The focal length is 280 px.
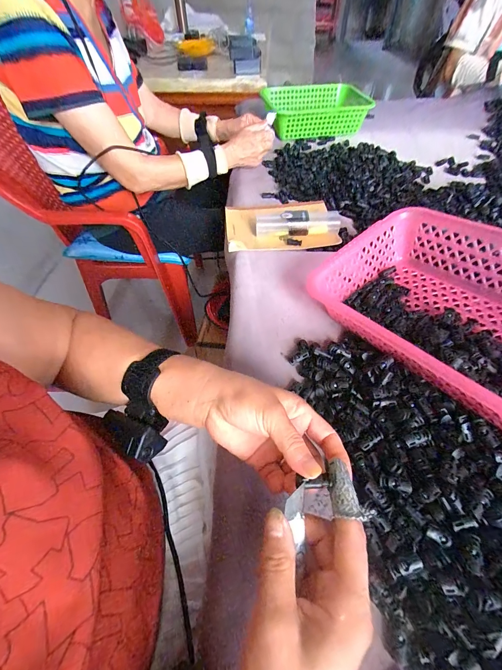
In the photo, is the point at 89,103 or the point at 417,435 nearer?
the point at 417,435

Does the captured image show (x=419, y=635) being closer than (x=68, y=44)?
Yes

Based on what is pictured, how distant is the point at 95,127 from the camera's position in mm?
544

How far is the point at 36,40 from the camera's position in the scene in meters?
0.459

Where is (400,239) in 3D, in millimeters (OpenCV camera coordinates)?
(228, -145, 432)

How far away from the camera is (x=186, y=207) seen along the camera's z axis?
28.96 inches

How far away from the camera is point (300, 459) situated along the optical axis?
0.703 feet

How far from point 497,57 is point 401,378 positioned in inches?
50.52

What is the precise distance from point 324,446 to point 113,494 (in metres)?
0.194

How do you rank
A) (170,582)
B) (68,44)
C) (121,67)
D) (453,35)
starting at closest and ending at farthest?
(170,582) < (68,44) < (121,67) < (453,35)

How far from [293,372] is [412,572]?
8.32 inches

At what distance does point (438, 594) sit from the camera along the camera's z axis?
0.731ft

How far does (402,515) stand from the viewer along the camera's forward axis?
0.827ft

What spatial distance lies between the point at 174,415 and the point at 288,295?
0.260 m

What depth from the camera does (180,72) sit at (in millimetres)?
1447

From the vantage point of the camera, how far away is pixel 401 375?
12.72 inches

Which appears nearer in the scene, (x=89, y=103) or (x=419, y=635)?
(x=419, y=635)

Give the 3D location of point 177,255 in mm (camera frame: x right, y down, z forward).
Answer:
(-207, -222, 798)

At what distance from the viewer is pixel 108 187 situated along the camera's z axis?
2.149 ft

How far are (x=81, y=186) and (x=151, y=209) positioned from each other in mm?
155

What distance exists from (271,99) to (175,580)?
113.6 cm

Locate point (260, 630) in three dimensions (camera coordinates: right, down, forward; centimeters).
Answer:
(0.5, 16.7, 16.1)

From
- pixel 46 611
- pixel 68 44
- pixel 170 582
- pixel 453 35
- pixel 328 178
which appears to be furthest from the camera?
pixel 453 35
